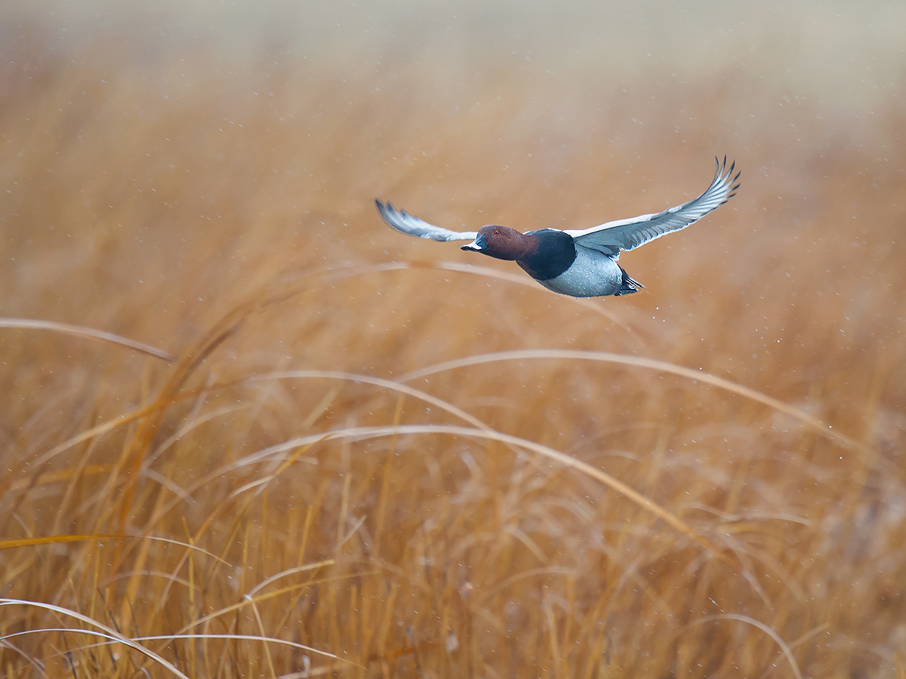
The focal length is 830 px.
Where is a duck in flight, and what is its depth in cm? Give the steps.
Position in the image: (575, 248)
Endpoints: (388, 223), (733, 194)
Size in the image = √((733 − 388)² + (223 − 194)²) = 346 px
Actual size ≈ 66.0 cm
Depth = focal length × actual size / size in the image = 830 × 66.0 / 346 = 158.3 cm
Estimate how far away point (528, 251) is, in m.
1.526
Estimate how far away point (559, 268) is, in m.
1.554
